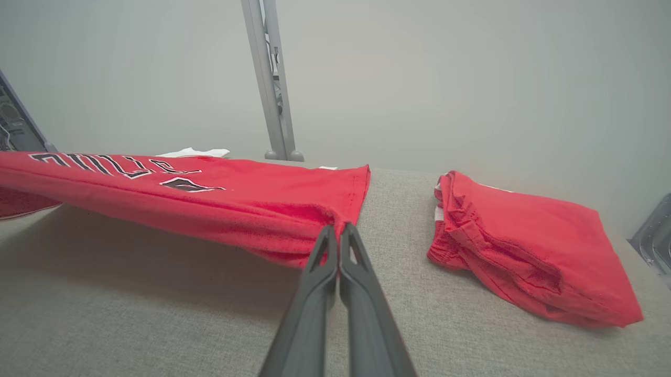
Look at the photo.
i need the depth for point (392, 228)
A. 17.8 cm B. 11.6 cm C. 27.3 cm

C.

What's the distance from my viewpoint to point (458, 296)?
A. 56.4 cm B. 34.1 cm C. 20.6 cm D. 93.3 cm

C.

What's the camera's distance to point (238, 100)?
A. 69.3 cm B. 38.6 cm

A.

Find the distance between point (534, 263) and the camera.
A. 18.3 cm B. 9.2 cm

A.

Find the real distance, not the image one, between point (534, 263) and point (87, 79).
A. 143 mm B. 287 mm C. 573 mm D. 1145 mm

D.

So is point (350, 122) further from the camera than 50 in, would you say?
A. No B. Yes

A.

